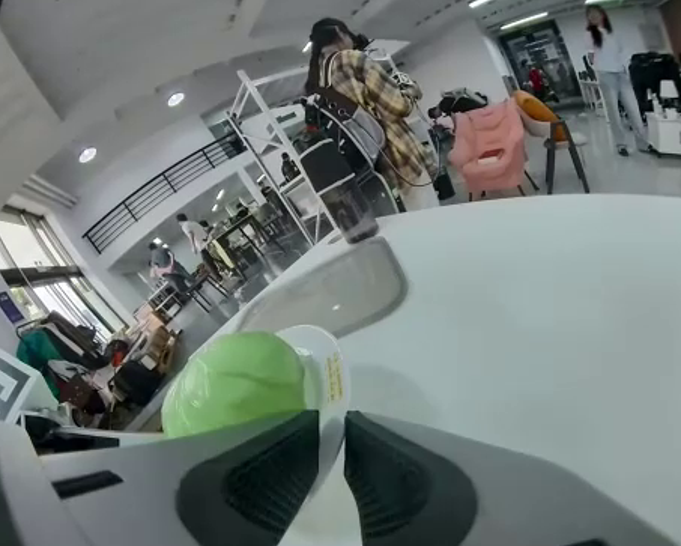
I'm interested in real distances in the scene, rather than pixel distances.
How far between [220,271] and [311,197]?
2.241 metres

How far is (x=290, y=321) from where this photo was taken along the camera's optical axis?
371mm

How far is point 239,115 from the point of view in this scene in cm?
184.5

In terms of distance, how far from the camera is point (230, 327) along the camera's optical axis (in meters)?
0.514

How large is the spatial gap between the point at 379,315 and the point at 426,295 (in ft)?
0.201

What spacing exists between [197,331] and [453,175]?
12.471 feet

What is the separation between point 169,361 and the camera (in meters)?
2.096

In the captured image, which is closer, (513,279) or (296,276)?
(513,279)

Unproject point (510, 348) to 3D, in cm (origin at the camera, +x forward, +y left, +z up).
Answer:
(15.6, -14.1, -5.9)

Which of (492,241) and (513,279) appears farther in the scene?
(492,241)

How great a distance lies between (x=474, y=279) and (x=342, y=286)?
8.12 inches

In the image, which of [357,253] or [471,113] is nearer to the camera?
[357,253]

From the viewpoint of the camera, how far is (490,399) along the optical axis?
0.133 m

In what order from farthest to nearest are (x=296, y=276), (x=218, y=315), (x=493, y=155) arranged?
(x=218, y=315)
(x=493, y=155)
(x=296, y=276)

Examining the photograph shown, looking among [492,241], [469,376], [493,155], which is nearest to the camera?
[469,376]

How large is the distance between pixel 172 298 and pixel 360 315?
225.67 inches

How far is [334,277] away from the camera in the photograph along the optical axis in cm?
42.6

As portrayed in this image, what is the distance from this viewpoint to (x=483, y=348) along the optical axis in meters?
0.170

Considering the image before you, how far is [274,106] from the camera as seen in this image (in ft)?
6.945

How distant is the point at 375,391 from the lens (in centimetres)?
18.9

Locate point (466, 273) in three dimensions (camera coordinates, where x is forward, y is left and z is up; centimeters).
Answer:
(25.9, -15.4, 0.2)

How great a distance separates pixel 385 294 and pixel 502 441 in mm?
212

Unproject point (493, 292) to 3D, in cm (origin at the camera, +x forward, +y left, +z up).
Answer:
(21.3, -16.1, -1.7)
